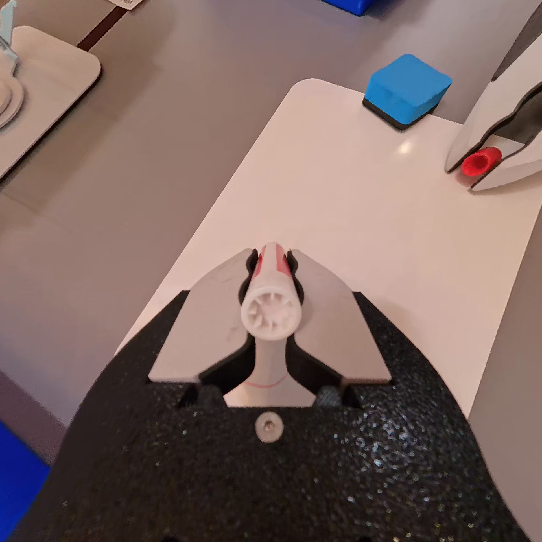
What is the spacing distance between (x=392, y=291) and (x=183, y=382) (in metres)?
0.156

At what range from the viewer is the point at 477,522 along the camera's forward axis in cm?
3.8

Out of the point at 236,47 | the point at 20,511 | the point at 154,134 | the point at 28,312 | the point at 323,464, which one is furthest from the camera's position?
the point at 236,47

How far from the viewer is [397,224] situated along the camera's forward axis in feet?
0.592

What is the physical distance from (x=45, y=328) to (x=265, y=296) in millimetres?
220

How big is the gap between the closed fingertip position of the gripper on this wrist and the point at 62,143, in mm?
264

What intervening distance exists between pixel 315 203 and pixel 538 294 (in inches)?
6.69

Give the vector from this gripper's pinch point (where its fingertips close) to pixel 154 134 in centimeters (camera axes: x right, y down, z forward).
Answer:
(-11.6, -12.6, 8.4)

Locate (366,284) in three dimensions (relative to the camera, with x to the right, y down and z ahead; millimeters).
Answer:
(72, 10, 171)

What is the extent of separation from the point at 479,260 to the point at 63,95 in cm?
42.9

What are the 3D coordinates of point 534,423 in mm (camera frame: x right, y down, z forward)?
(163, 95, 141)

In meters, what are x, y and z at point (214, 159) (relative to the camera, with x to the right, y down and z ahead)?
(-0.053, -0.105, 0.213)

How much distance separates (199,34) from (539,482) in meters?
0.477

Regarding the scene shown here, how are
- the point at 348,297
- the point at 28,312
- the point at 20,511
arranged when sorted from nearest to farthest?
the point at 348,297 < the point at 20,511 < the point at 28,312

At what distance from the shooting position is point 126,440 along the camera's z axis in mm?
49

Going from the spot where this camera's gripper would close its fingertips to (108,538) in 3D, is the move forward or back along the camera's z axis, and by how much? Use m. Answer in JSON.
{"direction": "back", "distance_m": 0.107}

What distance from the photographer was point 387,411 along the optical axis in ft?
0.181

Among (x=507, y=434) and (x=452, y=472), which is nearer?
(x=452, y=472)

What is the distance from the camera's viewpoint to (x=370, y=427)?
0.049m

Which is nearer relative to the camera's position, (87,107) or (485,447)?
(485,447)

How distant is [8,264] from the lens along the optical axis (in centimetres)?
20.4

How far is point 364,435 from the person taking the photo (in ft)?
0.156

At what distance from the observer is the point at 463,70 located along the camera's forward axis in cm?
21.3

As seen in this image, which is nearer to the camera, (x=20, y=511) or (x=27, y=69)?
(x=20, y=511)

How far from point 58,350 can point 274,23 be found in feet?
1.264

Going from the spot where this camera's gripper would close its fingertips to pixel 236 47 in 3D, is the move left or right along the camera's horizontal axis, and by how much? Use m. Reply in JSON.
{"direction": "left", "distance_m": 0.037}

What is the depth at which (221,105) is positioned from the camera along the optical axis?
0.229 meters
